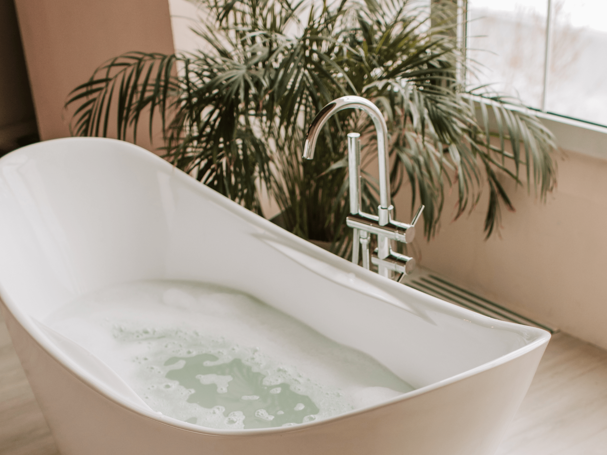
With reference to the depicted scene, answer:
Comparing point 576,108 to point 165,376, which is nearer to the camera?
point 165,376

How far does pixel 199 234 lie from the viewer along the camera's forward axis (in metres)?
2.18

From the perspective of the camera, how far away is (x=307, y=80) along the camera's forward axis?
183 centimetres

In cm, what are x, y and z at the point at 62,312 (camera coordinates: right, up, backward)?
(-79, -28, -203)

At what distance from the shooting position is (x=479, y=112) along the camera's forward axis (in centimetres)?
242

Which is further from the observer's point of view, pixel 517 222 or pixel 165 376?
pixel 517 222

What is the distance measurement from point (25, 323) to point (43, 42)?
5.36 feet

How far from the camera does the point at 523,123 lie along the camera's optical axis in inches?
80.8

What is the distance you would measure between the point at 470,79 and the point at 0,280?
185 centimetres

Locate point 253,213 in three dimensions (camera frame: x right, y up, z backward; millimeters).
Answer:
(-162, 46, -1990)

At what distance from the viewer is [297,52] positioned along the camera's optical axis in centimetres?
183

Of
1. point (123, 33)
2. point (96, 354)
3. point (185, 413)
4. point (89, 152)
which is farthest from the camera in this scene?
point (123, 33)

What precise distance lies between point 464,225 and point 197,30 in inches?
55.9

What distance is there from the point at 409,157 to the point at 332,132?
0.27 metres

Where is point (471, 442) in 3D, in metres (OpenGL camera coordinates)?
(0.32, -0.41, -1.16)

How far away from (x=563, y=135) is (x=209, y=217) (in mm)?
1257

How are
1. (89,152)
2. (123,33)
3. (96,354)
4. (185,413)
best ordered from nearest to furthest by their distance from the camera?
(185,413) < (96,354) < (89,152) < (123,33)

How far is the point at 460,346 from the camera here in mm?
1428

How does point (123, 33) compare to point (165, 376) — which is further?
point (123, 33)

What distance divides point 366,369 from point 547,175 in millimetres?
982

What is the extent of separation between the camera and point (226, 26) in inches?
80.9

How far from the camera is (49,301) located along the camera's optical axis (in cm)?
201

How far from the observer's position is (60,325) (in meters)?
1.96
